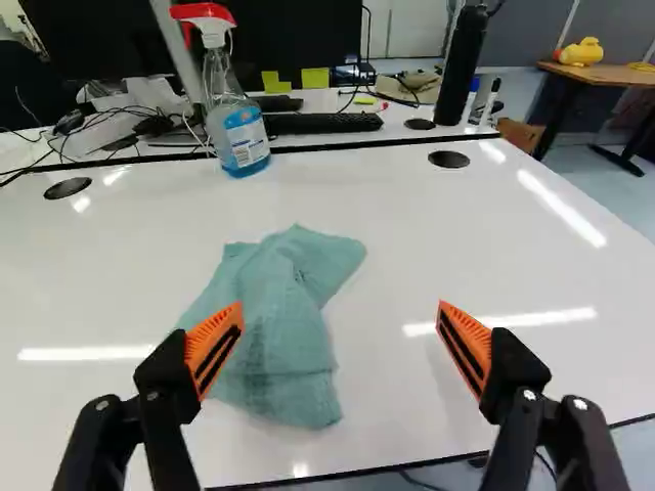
(1) Give me the depth of the point at (173, 430). Use cm. Leave out the unit.
Solution: 9.2
(2) How far does the towel @ (277, 327) lie from the point of view of this shot, in cm? Leave out the unit.
Solution: 20.7
(3) How far is the point at (206, 447) from me, looking through this camera, in cm? Leave out the unit.
Solution: 18.6
(4) Distance of the point at (598, 169) from camera < 80 cm? (Y/N)
Solution: N.
(5) What's the camera depth reading for the point at (604, 417), in cm? Leave out the unit.
Solution: 9.3
(6) distance from the point at (361, 260) to the point at (604, 417), in cm? Leave out the unit.
Solution: 25.8
(7) What's the distance to the point at (217, 364) from the camera position, in cm? Leave out the unit.
Solution: 14.5
(8) Let me know the depth of the point at (361, 260). Use cm. Leave out the unit.
Solution: 33.3
